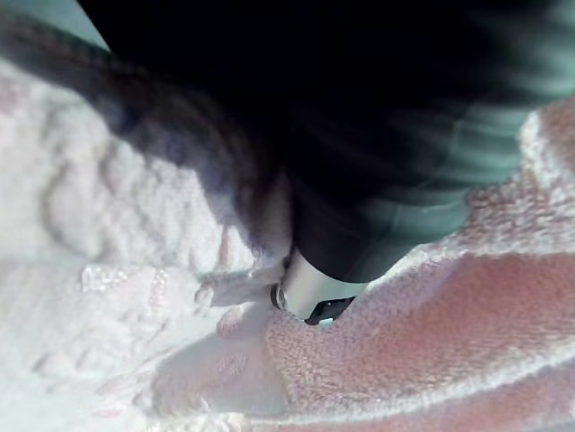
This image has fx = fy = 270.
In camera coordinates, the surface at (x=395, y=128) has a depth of 5 cm.
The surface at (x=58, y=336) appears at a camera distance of 8 cm.
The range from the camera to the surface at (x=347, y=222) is 6 cm.
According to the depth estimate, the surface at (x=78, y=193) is 6 cm from the camera.
